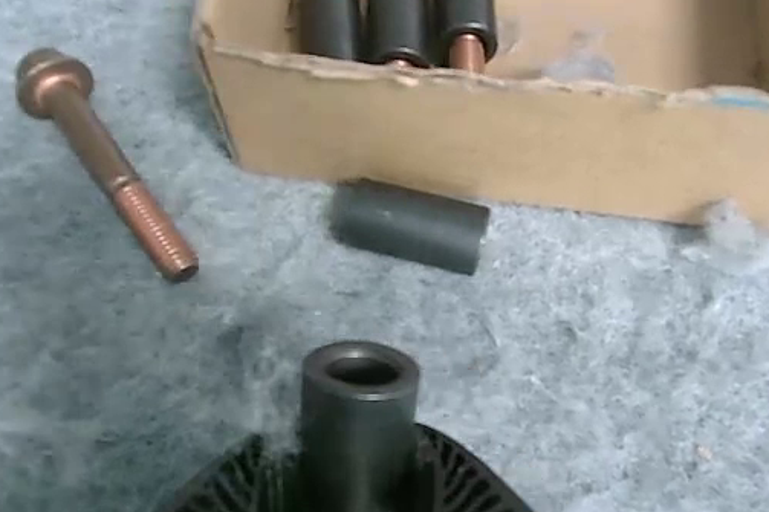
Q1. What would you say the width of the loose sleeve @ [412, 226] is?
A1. The physical width of the loose sleeve @ [412, 226] comes out to 0.7 inches.

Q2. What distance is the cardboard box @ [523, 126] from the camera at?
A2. The picture puts the cardboard box @ [523, 126] at a depth of 6.0 inches.

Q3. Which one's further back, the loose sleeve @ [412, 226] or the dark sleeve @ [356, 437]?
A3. Ranking the loose sleeve @ [412, 226] and the dark sleeve @ [356, 437] by depth, the farther comes out as the loose sleeve.

